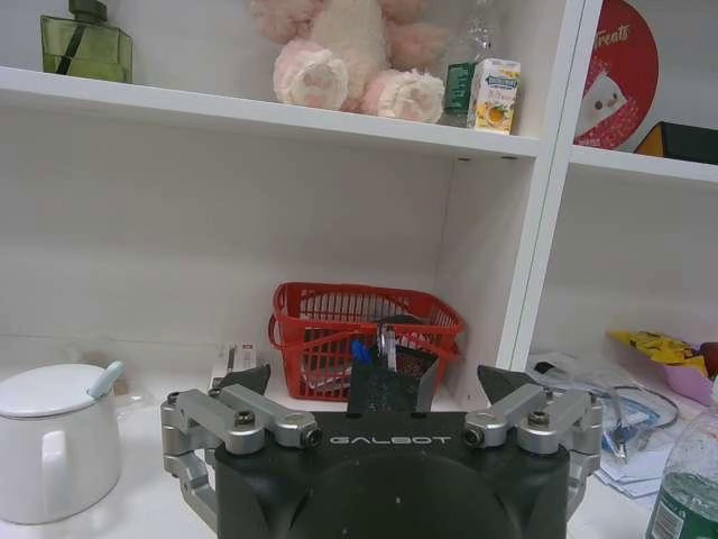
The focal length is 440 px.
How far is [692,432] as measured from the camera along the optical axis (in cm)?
32.9

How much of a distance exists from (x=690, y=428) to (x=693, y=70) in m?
0.646

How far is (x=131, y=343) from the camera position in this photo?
2.187 ft

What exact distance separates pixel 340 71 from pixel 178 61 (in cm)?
29.5

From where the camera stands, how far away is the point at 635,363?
78.8 centimetres

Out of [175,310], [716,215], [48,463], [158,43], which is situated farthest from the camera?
[716,215]

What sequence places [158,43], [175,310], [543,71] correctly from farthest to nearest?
[175,310]
[158,43]
[543,71]

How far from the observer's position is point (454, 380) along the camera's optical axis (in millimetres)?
610

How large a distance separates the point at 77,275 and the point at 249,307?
0.823 ft

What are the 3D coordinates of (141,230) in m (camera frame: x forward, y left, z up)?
(0.636, 0.308, 0.064)

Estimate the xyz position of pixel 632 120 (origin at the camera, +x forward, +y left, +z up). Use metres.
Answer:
(0.623, -0.399, 0.221)

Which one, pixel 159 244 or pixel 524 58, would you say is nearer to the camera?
pixel 524 58

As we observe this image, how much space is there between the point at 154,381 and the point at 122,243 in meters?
0.211

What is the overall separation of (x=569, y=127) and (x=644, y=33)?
29.5cm

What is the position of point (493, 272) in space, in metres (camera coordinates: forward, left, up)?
(0.526, -0.167, 0.003)

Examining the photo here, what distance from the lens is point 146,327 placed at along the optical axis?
67.0 cm

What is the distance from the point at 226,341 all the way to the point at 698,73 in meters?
0.873

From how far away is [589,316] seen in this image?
78.1cm

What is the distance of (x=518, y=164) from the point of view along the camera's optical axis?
48.4 cm

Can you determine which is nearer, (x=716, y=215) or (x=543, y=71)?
(x=543, y=71)

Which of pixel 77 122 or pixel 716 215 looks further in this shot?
pixel 716 215

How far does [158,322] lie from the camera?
671 millimetres

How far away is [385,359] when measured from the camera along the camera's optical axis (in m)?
0.483
